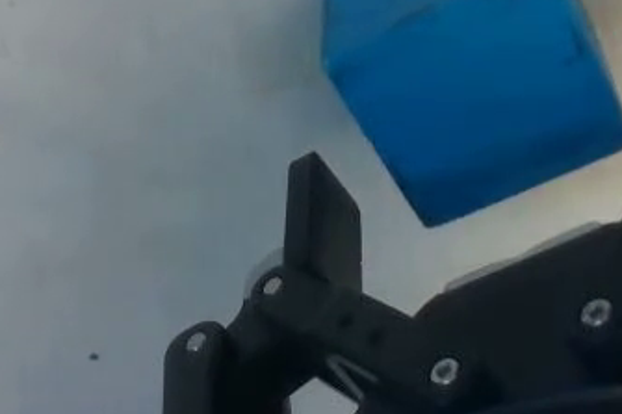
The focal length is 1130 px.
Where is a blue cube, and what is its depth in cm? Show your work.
Location: (459, 49)
Endpoints: (347, 106), (579, 1)
Size in pixels = √((579 − 347)² + (106 − 1)²) = 255 px
True size ≈ 5.0 cm
Depth = focal length × true size ÷ size in pixels = 1130 × 5.0 ÷ 255 = 22.2 cm
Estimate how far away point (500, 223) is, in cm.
31.3
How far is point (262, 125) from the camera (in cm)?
29.3
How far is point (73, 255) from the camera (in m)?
0.320
